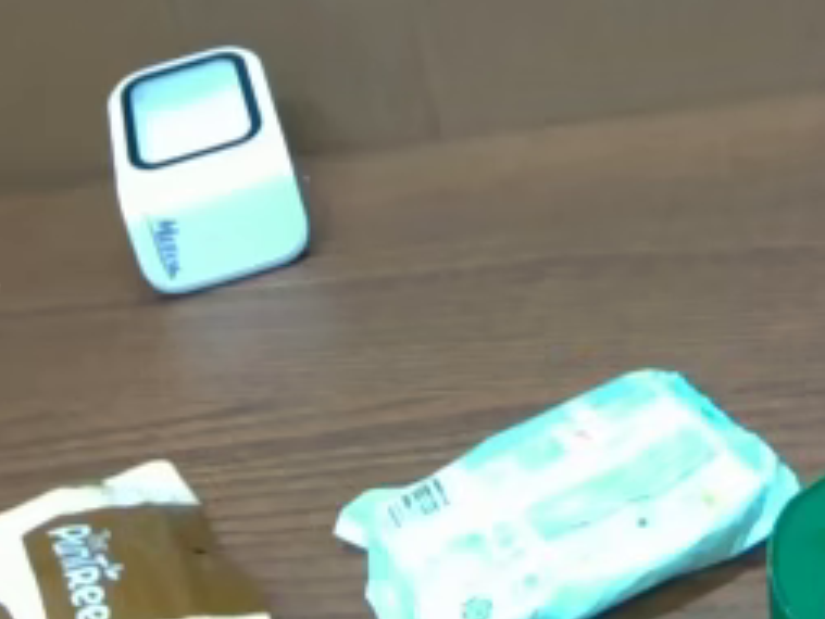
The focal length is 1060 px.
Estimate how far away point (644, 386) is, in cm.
35.2
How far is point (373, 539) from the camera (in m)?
0.334
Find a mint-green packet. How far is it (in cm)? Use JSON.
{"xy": [621, 490], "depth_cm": 31.8}
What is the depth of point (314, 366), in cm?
46.0
